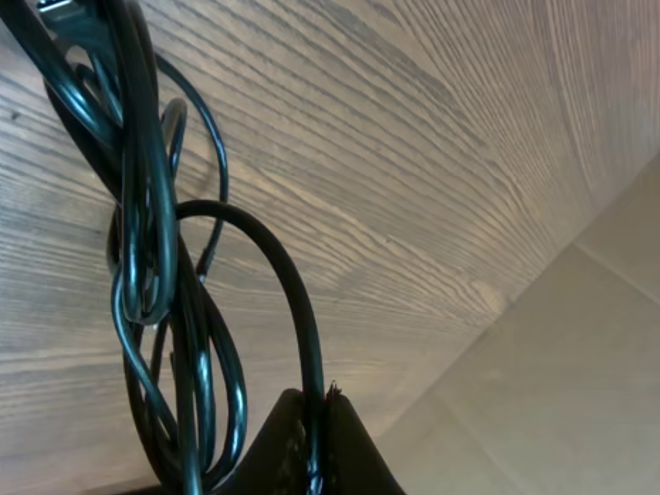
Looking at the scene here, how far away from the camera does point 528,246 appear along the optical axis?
694 millimetres

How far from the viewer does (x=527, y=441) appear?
788mm

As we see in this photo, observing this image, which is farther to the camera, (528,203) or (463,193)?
(528,203)

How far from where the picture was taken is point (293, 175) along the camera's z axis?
310 mm

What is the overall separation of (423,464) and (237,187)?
0.779 m

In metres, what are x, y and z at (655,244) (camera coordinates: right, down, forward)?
(0.532, -0.005, 0.759)

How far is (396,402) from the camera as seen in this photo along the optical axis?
2.739 ft

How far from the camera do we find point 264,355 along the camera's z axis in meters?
0.444

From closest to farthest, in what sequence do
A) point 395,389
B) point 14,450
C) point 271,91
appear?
point 271,91
point 14,450
point 395,389

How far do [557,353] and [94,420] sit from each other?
72.5cm

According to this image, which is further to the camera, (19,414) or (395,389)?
(395,389)

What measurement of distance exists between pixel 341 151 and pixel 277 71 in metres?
0.084

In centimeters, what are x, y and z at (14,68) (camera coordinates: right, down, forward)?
(-12.5, -7.1, 17.9)

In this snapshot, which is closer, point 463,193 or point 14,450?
point 14,450

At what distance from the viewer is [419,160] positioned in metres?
0.384

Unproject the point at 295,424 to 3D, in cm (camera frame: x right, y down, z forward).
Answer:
(-0.6, 2.9, 7.6)

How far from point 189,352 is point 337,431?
6.6cm

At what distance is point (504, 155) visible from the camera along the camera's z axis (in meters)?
0.464

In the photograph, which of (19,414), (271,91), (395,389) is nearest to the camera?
(271,91)

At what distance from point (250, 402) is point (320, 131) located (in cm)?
32.1

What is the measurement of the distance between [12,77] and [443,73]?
26.3 centimetres

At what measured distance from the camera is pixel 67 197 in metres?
0.226

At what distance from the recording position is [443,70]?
32.9 cm
